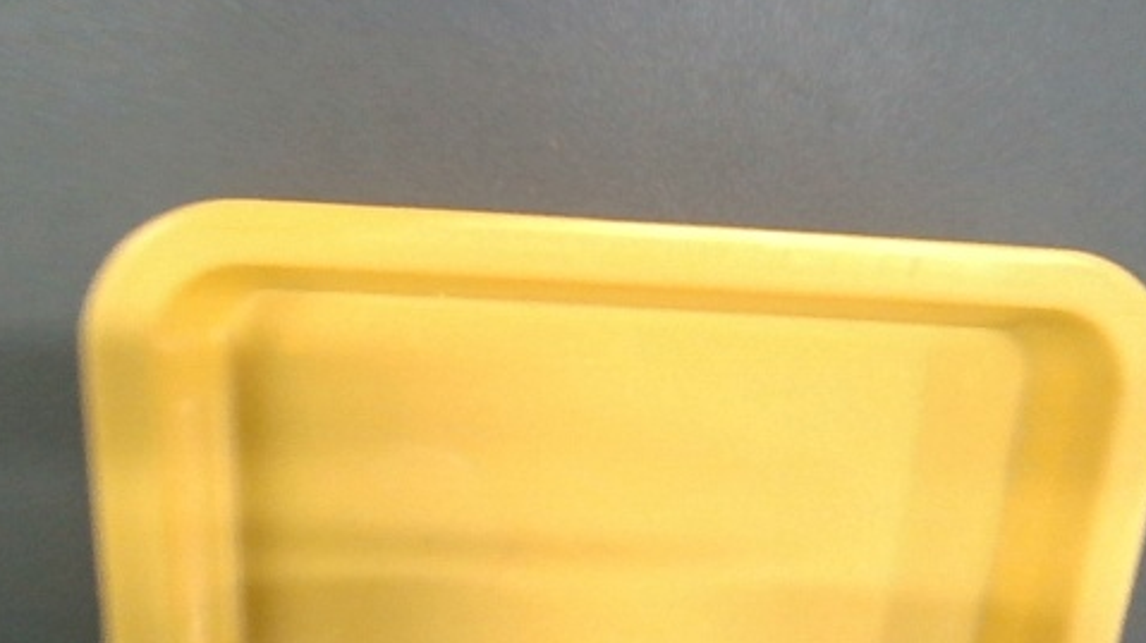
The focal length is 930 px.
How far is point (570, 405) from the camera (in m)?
0.253
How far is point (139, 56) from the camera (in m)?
0.225
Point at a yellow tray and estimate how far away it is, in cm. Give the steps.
Pixel: (817, 481)
Edges: (97, 514), (1130, 587)
Apparent size = sqrt((1130 - 97)**2 + (587 - 514)**2) = 1036 px
True size ~ 26.8 cm
Depth = focal length * true size / apparent size = 930 * 26.8 / 1036 = 24.1 cm
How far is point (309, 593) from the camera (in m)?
0.263
